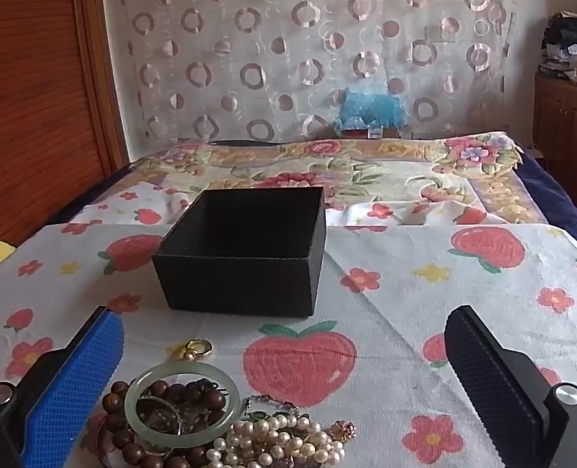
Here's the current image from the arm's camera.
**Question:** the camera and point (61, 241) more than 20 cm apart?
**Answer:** yep

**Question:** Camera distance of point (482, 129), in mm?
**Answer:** Point (482, 129) has a depth from the camera of 1960 mm.

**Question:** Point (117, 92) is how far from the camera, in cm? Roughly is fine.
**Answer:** Seen from the camera, point (117, 92) lies at a depth of 220 cm.

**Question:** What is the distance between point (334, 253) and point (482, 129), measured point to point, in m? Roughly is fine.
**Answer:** The direct distance between point (334, 253) and point (482, 129) works out to 1.97 m.

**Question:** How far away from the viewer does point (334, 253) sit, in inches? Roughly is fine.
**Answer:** The camera sees point (334, 253) at a depth of 15 in.

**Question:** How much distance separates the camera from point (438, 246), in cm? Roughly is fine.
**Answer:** From the lens, point (438, 246) is about 37 cm away.

